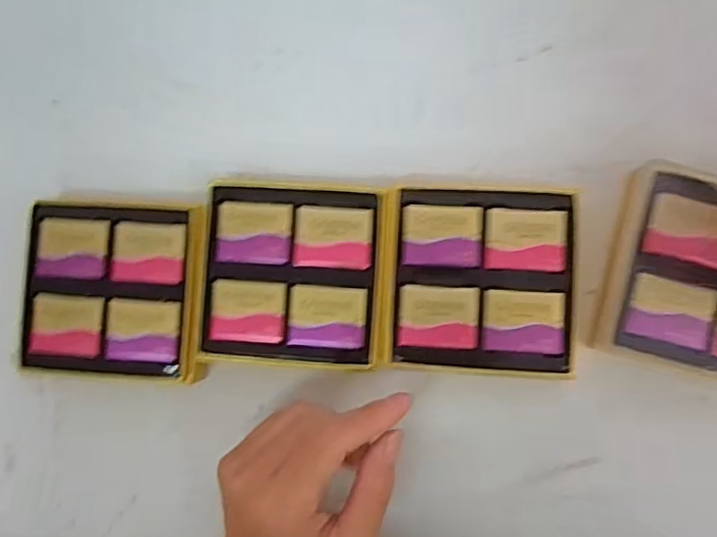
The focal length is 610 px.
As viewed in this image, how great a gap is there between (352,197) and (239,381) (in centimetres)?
12.5

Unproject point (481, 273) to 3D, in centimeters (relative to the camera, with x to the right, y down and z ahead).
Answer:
(6.3, 0.2, 31.5)

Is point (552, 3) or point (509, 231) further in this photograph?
point (552, 3)

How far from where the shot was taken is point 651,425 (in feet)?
1.084

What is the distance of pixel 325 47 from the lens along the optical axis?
36.6 centimetres

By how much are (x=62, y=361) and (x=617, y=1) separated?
14.55 inches

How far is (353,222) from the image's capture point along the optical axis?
323mm

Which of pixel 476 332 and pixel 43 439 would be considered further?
pixel 43 439

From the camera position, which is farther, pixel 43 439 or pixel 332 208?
pixel 43 439

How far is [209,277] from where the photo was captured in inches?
12.81

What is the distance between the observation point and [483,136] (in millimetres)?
349

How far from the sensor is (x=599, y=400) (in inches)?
12.90

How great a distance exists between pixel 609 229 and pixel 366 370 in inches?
5.88

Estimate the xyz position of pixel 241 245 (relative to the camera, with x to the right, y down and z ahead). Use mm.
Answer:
(-62, -12, 327)

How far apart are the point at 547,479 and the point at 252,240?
0.203m

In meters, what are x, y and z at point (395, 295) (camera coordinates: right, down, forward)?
(0.019, 0.014, 0.319)

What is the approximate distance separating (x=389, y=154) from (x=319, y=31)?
0.088 meters

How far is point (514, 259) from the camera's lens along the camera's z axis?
12.37 inches

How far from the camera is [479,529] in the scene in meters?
0.335

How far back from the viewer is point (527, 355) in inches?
12.25

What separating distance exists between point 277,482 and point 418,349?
99 mm
